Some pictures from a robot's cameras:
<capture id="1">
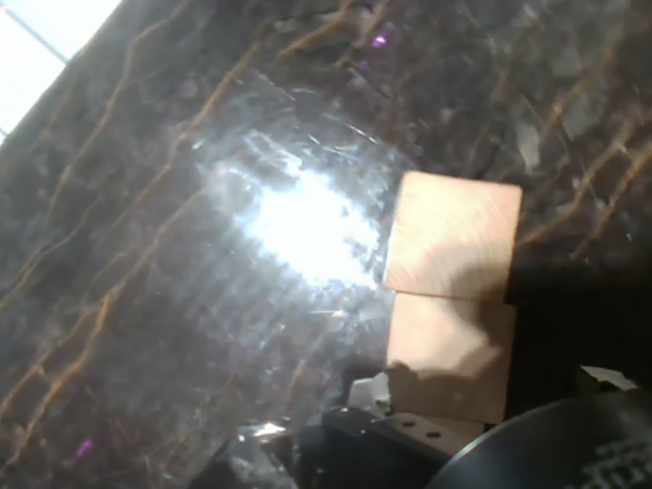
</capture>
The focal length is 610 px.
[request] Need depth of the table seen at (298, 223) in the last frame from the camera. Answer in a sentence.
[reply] I'd say 299 mm.
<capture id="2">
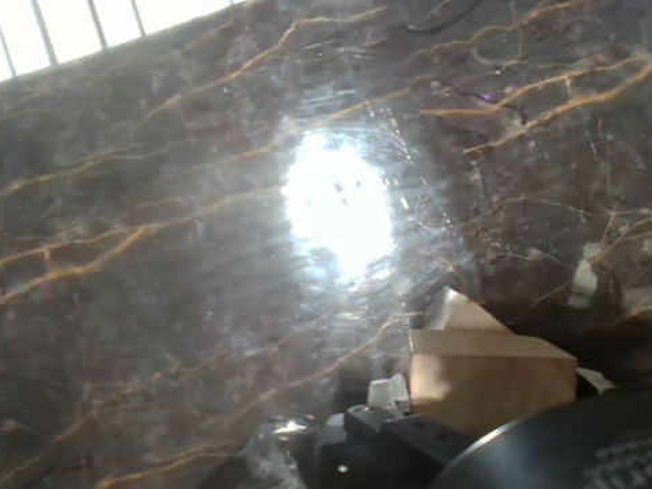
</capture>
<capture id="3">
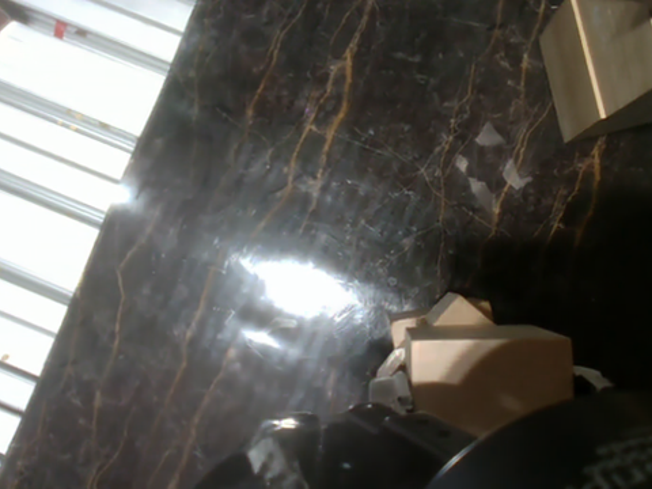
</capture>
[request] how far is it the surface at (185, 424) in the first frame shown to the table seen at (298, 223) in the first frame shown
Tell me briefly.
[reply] approx 110 mm
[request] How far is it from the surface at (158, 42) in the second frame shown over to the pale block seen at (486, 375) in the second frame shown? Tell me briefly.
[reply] Approximately 224 mm.
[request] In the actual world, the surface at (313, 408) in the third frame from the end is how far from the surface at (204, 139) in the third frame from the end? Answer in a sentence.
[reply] I'd say 140 mm.
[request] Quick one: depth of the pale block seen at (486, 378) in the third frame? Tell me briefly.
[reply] About 174 mm.
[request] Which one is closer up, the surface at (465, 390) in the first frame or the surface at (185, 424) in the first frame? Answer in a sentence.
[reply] It looks like the surface at (465, 390) in the first frame is nearer.
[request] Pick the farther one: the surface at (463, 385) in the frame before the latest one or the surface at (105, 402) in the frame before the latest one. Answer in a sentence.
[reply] The surface at (105, 402) in the frame before the latest one is further.
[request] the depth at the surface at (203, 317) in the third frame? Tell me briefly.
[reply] Depth: 341 mm.
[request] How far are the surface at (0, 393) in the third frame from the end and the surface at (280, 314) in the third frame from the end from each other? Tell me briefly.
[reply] Roughly 138 mm in a straight line.
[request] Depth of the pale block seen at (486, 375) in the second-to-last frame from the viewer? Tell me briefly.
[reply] Close to 175 mm.
